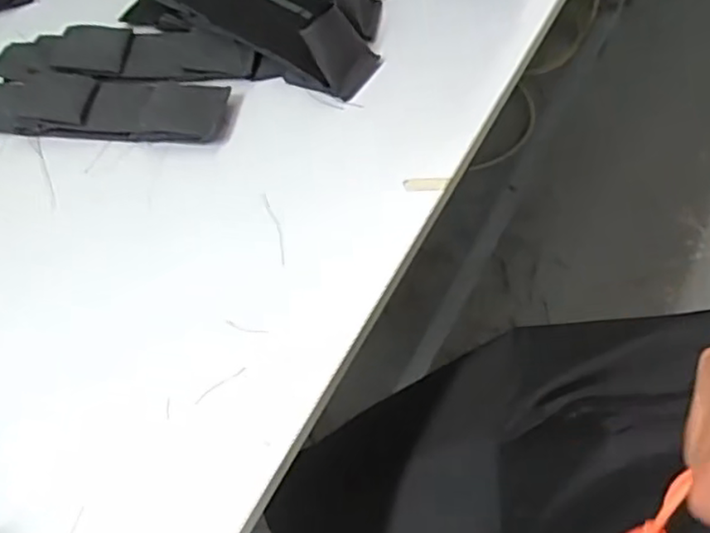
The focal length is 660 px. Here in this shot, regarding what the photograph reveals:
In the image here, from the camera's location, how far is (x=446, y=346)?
1.137m

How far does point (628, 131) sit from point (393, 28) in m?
1.085

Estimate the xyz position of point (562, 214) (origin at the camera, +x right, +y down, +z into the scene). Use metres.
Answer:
(0.438, -0.109, 1.403)

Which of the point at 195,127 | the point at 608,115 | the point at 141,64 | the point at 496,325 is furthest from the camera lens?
the point at 608,115

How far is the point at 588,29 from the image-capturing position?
52.51 inches

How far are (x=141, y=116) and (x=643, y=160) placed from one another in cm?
122.2

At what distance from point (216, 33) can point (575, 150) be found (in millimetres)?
1080

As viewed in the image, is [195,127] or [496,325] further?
[496,325]

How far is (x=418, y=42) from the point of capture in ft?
1.560

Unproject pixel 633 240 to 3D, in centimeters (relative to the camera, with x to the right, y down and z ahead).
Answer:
(58.4, -5.5, 139.9)

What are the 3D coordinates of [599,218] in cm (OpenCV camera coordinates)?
(51.6, -10.3, 140.8)

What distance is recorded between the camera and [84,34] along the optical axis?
1.661 ft

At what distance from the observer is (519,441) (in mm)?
412

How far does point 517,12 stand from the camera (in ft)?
1.600

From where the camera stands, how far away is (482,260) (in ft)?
3.966

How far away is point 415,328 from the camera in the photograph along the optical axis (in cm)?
112.4

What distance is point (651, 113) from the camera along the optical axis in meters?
1.407

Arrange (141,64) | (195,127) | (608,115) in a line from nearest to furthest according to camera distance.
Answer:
(195,127), (141,64), (608,115)

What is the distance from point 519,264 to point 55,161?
3.127ft

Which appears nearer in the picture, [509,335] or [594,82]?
[509,335]

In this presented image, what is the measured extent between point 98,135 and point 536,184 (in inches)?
42.87

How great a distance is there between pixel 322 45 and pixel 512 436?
284 mm
